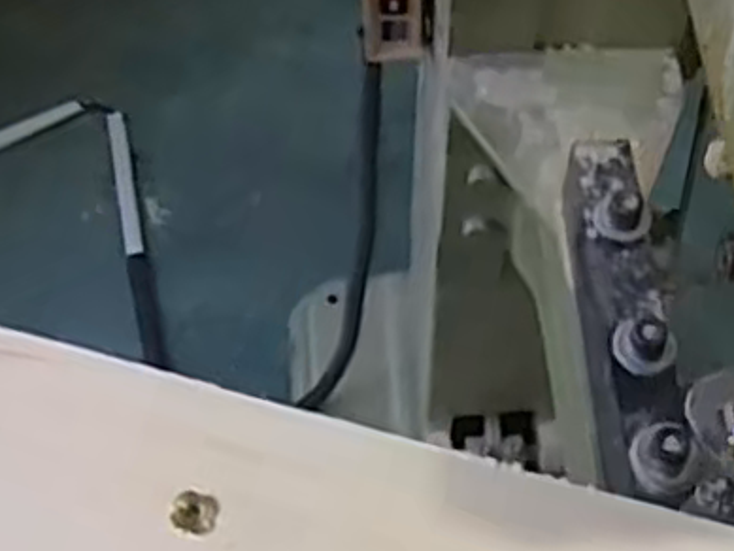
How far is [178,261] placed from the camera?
1689 mm

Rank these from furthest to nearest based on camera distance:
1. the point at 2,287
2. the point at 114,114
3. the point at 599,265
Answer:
the point at 114,114, the point at 2,287, the point at 599,265

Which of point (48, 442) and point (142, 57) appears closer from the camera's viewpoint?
point (48, 442)

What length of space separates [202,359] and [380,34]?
80.8 cm

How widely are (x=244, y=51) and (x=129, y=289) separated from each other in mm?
540

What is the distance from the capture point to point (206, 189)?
1.775m

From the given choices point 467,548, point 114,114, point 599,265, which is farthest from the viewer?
point 114,114

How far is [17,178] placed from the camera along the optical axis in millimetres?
1735

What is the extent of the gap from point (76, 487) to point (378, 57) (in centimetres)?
50.2

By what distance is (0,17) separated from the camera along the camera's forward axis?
1869 mm

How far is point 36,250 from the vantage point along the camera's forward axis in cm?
168.1

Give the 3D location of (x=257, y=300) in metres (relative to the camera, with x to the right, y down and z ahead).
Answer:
(-0.154, 0.036, 1.644)

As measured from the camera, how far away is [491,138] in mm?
747

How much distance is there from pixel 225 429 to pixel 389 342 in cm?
101.6

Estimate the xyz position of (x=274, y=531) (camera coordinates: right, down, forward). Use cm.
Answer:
(-3.4, 9.6, 43.8)

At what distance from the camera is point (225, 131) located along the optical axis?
1.866 metres

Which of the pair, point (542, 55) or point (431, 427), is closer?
point (542, 55)

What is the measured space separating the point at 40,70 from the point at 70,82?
50 mm

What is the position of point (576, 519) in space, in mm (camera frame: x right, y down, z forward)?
(79, 92, 434)

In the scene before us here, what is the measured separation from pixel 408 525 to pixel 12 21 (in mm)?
1640

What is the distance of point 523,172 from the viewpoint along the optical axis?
730 mm

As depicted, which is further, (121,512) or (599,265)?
(599,265)

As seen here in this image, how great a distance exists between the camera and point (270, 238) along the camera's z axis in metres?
1.717
